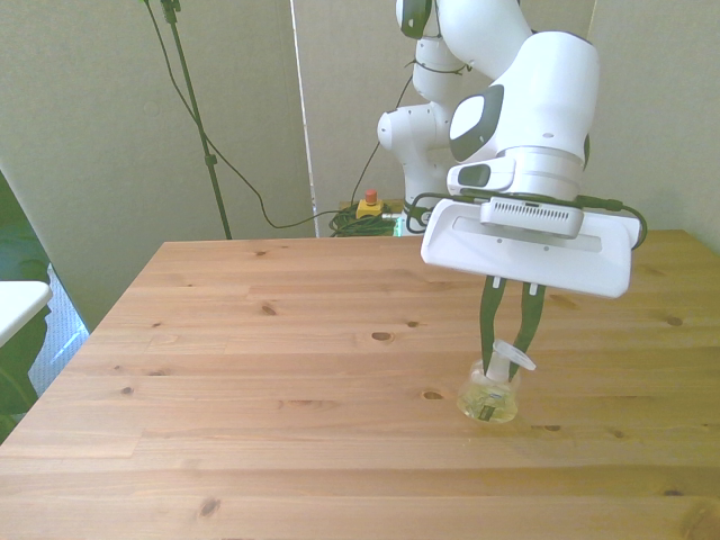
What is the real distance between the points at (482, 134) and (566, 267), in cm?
16.7
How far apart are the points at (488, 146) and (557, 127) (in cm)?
8.1
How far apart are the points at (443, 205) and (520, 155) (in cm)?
8.7
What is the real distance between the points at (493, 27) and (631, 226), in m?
0.345
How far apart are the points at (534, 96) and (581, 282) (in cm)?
18.4
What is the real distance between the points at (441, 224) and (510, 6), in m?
0.353
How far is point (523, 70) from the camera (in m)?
0.443
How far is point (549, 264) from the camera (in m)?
0.427
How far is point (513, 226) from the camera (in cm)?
44.4
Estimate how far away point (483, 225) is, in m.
0.453
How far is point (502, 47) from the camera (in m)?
0.610
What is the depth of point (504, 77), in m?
0.479
